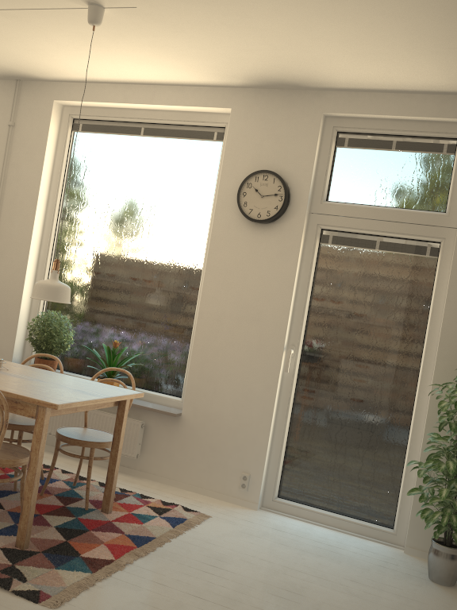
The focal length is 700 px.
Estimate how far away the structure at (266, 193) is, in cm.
488.6
